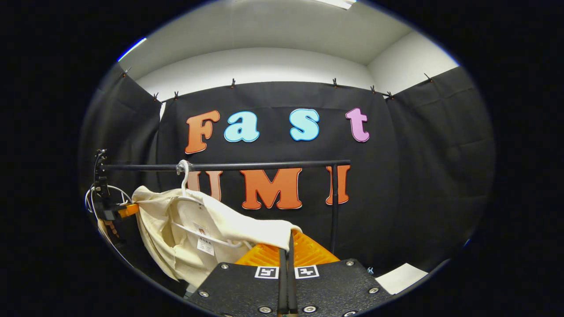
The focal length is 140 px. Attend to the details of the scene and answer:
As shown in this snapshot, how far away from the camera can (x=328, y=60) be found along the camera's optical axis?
1.338 meters

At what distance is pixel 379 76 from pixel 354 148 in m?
1.643

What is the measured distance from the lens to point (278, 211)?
0.804 meters

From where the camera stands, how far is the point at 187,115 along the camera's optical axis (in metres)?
0.878

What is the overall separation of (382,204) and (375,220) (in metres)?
0.159

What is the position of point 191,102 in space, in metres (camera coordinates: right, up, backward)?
(-0.765, 0.563, -0.896)

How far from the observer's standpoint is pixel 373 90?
1001mm

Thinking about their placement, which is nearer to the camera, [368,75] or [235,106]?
[235,106]

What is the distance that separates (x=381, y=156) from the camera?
912mm

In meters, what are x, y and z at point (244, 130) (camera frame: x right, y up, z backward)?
(-0.252, 0.233, -0.886)

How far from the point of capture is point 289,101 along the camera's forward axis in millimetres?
943

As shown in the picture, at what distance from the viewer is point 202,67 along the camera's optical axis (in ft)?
3.537

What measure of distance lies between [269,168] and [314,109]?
78.9 centimetres

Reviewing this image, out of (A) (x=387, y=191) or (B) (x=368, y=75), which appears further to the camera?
(B) (x=368, y=75)

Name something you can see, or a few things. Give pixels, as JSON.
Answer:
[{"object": "pale sheet", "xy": [396, 278]}]

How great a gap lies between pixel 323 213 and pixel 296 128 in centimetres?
65.4

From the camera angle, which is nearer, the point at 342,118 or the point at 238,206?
the point at 238,206

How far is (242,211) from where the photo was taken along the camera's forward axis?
0.796m
